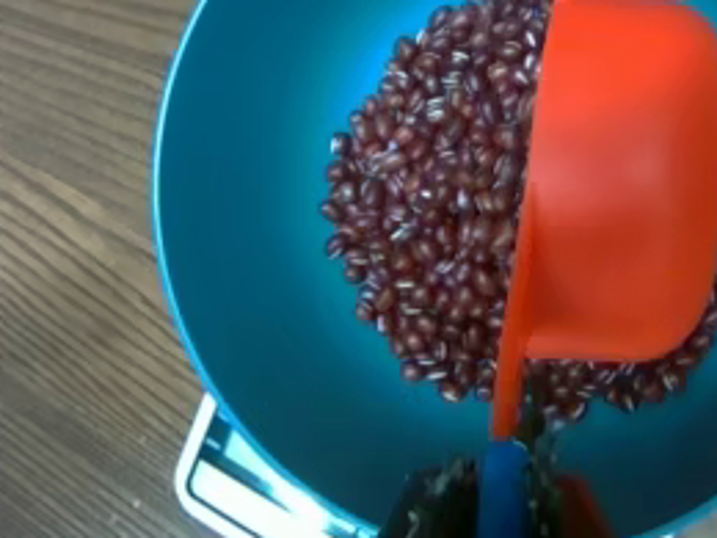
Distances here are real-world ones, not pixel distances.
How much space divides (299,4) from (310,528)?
0.167m

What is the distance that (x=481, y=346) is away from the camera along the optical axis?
24.9cm

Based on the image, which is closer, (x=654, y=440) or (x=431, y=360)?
(x=654, y=440)

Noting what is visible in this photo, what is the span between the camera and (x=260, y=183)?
0.827 ft

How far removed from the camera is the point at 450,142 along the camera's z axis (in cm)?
25.0

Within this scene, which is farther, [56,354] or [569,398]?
[56,354]

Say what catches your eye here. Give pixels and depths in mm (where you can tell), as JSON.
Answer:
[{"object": "beans", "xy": [409, 222], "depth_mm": 255}, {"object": "bowl", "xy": [244, 111], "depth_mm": 242}, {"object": "scoop", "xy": [616, 208]}]

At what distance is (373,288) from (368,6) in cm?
8.0

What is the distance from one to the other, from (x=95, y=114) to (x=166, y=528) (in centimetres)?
15.4

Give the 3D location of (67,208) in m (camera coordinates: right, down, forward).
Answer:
(-0.106, -0.024, 0.360)

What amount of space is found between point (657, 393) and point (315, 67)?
130 millimetres

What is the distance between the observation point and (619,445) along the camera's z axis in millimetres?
226

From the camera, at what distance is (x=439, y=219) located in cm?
25.1

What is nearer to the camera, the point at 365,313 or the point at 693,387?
the point at 693,387

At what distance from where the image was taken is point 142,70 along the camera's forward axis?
0.347m

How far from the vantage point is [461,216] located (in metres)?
0.247

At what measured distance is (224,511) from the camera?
0.318m

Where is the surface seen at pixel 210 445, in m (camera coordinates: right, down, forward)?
(-0.047, 0.058, 0.318)
